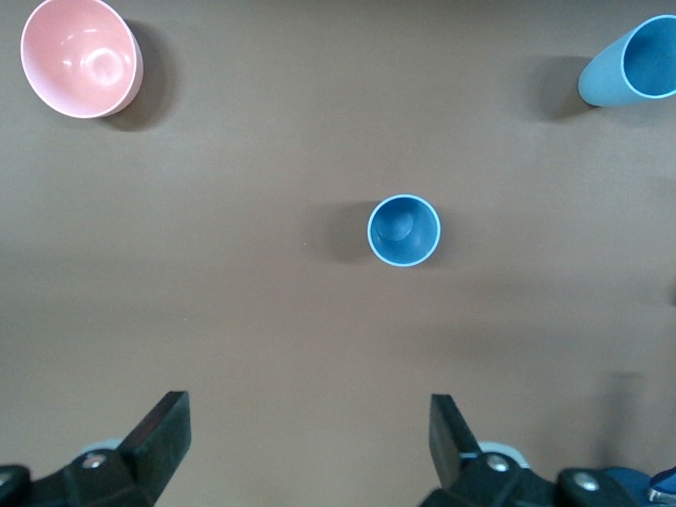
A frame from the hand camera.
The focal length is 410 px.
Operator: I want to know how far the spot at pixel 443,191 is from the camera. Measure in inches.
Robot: 21.2
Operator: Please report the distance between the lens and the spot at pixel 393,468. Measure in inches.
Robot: 24.0
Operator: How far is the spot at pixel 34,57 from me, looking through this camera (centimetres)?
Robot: 47.8
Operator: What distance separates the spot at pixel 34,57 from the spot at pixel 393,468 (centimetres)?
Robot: 71.9
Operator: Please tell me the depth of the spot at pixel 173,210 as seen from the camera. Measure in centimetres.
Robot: 55.2
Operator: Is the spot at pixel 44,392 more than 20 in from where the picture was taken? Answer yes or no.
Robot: yes
